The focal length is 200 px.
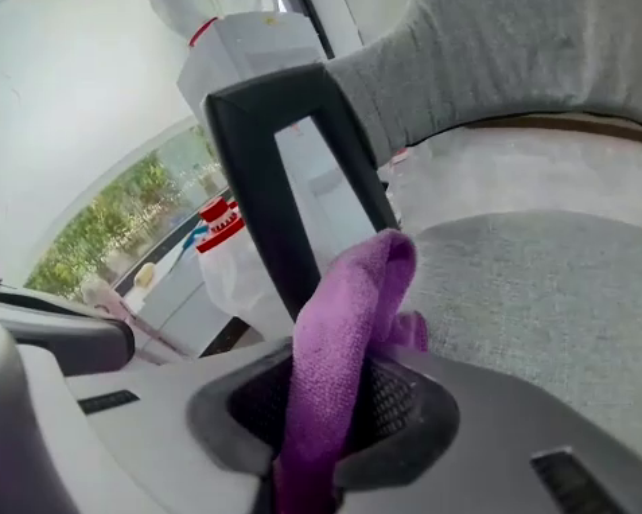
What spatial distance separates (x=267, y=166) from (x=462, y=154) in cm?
159.9

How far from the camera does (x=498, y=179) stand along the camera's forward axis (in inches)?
33.15

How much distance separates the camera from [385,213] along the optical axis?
0.235 metres

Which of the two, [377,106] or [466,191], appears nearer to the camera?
[377,106]

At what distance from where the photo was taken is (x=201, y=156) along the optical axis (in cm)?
92.1

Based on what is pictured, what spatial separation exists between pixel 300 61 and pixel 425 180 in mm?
998

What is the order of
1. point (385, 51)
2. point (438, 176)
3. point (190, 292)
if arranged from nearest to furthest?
point (385, 51) → point (190, 292) → point (438, 176)

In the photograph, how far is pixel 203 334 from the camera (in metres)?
0.715

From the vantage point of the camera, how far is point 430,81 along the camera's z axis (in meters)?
0.166

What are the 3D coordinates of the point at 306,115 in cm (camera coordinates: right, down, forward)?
(-1.2, -10.2, 12.7)

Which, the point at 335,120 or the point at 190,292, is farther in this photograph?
the point at 190,292

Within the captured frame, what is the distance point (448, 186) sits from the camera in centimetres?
96.9

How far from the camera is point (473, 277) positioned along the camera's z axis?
0.153 metres

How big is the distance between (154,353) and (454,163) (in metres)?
1.822

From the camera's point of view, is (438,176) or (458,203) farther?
(438,176)

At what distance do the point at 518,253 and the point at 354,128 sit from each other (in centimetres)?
19.8

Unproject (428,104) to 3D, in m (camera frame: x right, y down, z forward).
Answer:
(0.125, -0.176, 0.181)

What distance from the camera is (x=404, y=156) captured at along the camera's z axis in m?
1.050

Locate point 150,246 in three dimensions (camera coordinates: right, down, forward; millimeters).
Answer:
(-781, -32, 784)

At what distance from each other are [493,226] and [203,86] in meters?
0.614

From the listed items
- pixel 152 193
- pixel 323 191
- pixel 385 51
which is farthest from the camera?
pixel 152 193

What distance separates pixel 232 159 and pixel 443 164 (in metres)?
1.462

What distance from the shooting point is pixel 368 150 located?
182 mm
